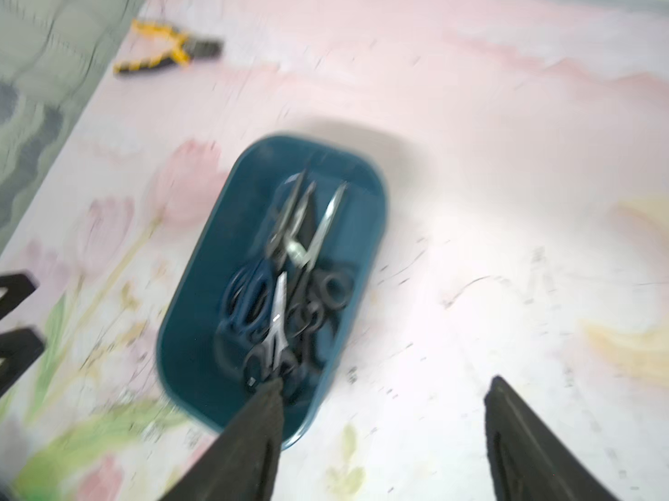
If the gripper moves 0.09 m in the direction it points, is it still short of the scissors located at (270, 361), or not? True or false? true
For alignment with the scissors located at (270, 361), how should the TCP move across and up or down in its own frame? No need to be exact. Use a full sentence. To center the scissors located at (270, 361) on the tool axis, the gripper moves 11 cm left and 16 cm down.
